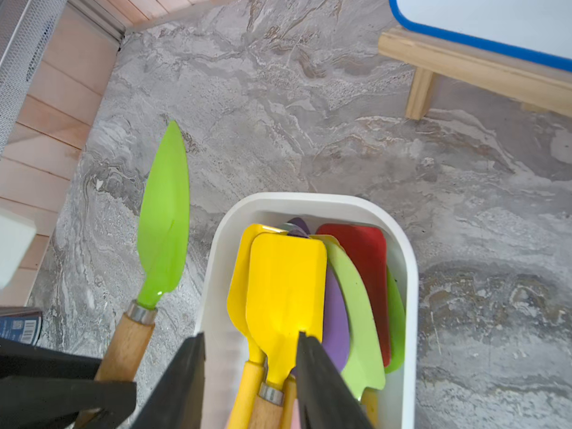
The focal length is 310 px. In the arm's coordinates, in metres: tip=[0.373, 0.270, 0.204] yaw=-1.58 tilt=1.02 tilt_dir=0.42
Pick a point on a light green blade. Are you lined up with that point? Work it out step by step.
Light green blade: pixel (164, 218)
Going straight down, the gripper lands at: (375, 339)
Offset right in the image ≈ -0.092 m
Offset up in the image ≈ 0.064 m
Image right, in the arm's axes = (cos(yaw), sin(yaw)) = (cos(-1.58), sin(-1.58)) = (-0.009, -1.000)
Image up, in the arm's axes = (-sin(yaw), cos(yaw)) = (1.000, -0.009)
Move = offset right × image right + offset up × image up = -0.092 × (-0.009, -1.000) + 0.064 × (1.000, -0.009) = (0.065, 0.091) m
Goal = tip + move = (0.373, 0.270) + (0.065, 0.091) = (0.438, 0.361) m
Distance to move = √(0.065² + 0.091²) = 0.112 m
Lined up (within 0.02 m)? 0.112 ≥ 0.02, so no
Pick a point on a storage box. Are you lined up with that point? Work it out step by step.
Storage box: pixel (269, 209)
Going straight down, the gripper lands at: (375, 339)
Offset right in the image ≈ -0.079 m
Offset up in the image ≈ 0.097 m
Image right, in the arm's axes = (cos(yaw), sin(yaw)) = (cos(-1.58), sin(-1.58)) = (-0.009, -1.000)
Image up, in the arm's axes = (-sin(yaw), cos(yaw)) = (1.000, -0.009)
Move = offset right × image right + offset up × image up = -0.079 × (-0.009, -1.000) + 0.097 × (1.000, -0.009) = (0.098, 0.078) m
Goal = tip + move = (0.373, 0.270) + (0.098, 0.078) = (0.471, 0.348) m
Distance to move = √(0.098² + 0.078²) = 0.125 m
Lined up (within 0.02 m)? 0.125 ≥ 0.02, so no
